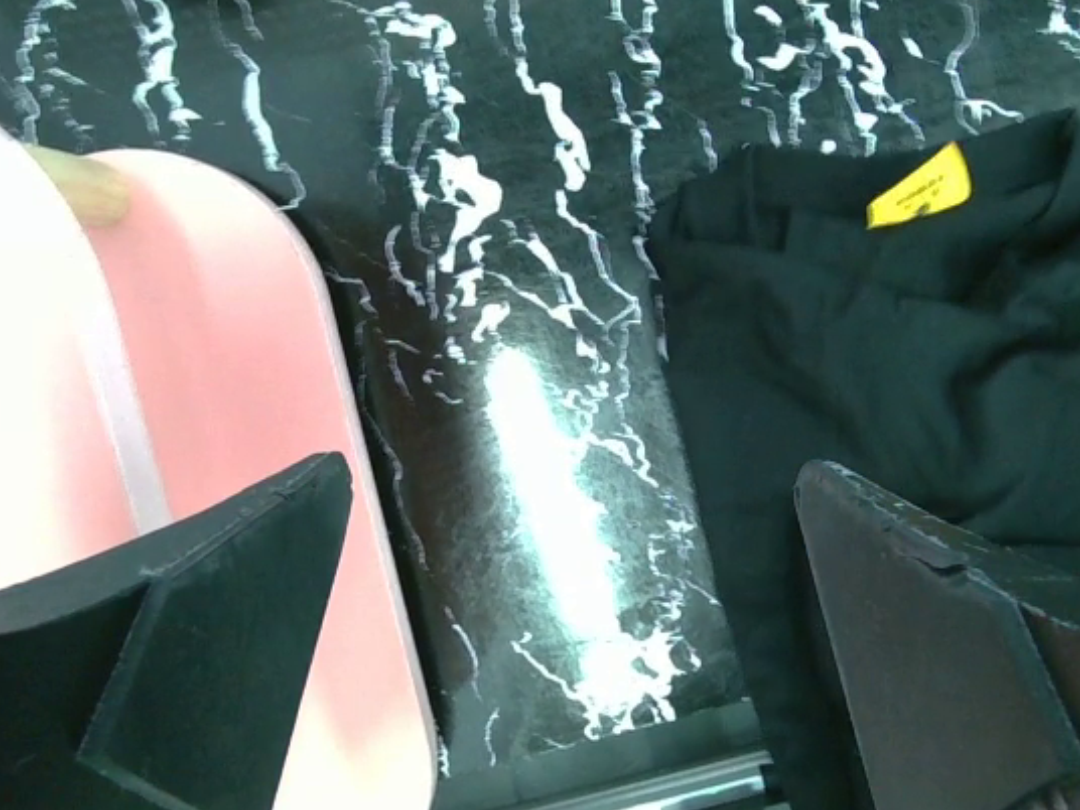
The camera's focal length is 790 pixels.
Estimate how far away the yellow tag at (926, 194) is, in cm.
34.3
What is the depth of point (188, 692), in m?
0.089
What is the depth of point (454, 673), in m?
0.412
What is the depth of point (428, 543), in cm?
40.5
